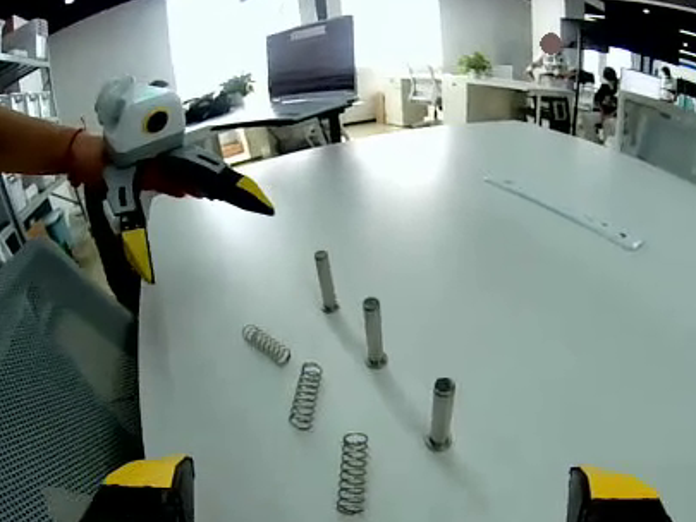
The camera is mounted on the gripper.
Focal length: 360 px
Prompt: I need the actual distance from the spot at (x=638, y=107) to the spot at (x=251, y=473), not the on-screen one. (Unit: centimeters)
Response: It's about 200.9 cm.

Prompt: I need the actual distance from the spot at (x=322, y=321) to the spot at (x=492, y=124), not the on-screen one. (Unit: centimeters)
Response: It's about 103.0 cm.

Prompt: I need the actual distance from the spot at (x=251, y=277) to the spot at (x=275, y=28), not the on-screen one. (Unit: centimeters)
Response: It's about 436.3 cm.

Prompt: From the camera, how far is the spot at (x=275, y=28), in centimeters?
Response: 364.9 cm.

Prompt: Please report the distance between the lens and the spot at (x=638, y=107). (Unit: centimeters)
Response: Somewhere near 123.9 cm.

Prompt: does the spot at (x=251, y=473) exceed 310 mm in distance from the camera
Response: Nope

